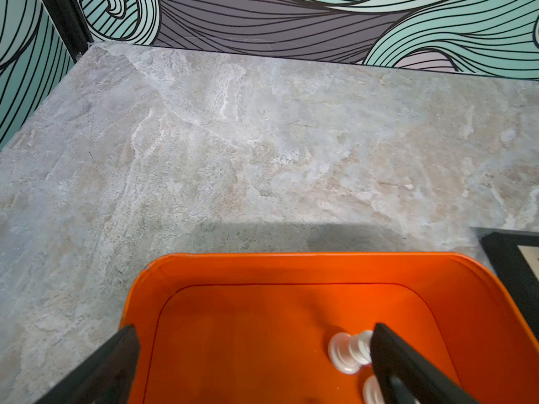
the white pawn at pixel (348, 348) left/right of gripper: Right
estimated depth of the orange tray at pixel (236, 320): 15 cm
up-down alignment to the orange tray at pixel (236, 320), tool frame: Down 4 cm
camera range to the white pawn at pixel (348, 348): 13 cm
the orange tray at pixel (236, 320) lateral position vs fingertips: Left 1 cm
